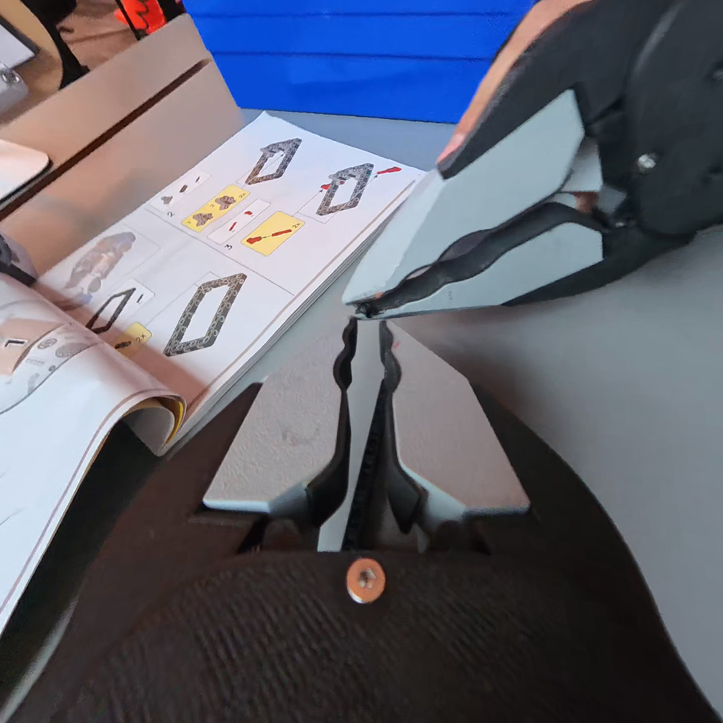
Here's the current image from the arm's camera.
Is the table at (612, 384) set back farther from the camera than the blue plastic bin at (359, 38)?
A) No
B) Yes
A
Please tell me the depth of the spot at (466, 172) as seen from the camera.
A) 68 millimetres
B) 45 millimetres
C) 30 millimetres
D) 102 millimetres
D
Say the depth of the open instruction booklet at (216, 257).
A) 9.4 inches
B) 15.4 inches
A
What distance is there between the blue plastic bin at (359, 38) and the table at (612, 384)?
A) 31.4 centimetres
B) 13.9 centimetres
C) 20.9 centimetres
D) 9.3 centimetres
A
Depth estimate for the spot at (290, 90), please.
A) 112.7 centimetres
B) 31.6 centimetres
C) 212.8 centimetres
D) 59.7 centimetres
B
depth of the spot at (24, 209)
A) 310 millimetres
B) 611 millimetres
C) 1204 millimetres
A
